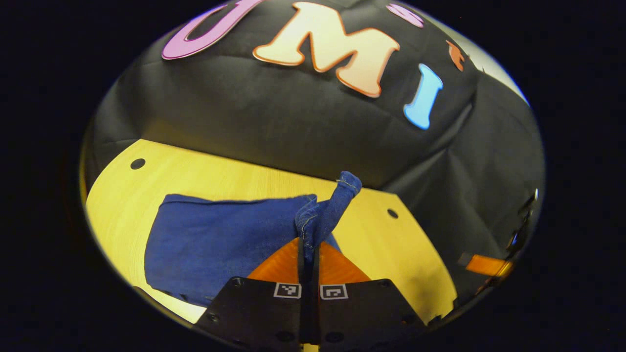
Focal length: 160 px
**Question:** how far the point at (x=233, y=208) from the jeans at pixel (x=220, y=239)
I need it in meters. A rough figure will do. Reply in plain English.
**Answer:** The direct distance between the point at (x=233, y=208) and the jeans at pixel (x=220, y=239) works out to 0.08 meters.

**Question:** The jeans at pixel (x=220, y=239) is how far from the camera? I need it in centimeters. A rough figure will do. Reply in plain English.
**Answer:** Seen from the camera, the jeans at pixel (x=220, y=239) lies at a depth of 20 centimeters.

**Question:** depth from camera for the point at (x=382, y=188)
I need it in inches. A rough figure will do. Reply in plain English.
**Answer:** The point at (x=382, y=188) appears at a camera distance of 23 inches.

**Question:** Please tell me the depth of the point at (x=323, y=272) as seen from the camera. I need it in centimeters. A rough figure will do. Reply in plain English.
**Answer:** The distance from the camera to the point at (x=323, y=272) is 9 centimeters.

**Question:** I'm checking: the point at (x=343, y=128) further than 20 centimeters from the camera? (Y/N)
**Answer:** Y

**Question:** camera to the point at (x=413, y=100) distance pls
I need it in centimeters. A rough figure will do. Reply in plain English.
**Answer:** The z-distance from the camera to the point at (x=413, y=100) is 36 centimeters.

